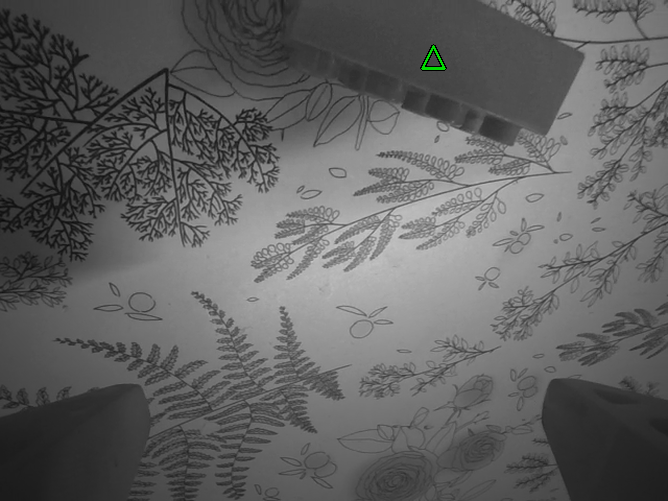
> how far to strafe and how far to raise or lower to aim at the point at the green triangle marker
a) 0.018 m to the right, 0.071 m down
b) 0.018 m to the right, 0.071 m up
b)
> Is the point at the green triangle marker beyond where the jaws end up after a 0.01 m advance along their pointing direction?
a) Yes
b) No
a)
